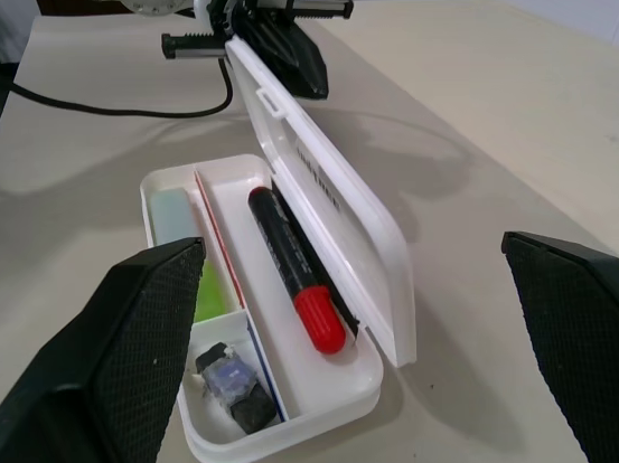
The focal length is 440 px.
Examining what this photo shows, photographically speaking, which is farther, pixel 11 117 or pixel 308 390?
pixel 11 117

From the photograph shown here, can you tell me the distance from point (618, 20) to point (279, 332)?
70.8 centimetres

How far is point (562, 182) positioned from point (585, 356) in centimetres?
32.6

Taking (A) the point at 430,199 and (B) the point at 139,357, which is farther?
(A) the point at 430,199

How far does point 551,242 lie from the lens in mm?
86

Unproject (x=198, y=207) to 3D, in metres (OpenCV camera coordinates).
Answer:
(-0.077, -0.017, 0.309)

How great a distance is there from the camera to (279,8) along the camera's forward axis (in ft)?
0.915

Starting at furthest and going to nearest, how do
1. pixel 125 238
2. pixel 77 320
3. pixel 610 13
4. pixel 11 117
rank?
pixel 610 13 → pixel 11 117 → pixel 125 238 → pixel 77 320

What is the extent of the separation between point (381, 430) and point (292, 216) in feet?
0.440

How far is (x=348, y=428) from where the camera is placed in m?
0.191

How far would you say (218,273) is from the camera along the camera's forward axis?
26.1cm

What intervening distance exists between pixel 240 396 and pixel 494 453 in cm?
10.7

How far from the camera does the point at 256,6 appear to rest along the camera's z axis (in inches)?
10.83

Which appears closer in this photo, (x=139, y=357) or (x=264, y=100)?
(x=139, y=357)

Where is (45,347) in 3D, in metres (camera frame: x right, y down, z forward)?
(-0.036, 0.016, 0.061)

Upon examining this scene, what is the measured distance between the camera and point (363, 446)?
184 mm

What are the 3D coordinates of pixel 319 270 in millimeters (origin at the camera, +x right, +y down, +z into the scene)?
(6, 21, 241)

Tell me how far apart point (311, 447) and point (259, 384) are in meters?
0.034

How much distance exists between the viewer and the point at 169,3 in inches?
12.48

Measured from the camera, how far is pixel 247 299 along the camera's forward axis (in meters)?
0.251

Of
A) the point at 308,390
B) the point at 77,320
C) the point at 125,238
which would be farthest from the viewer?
the point at 125,238

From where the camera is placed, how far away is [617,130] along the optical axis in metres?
0.427
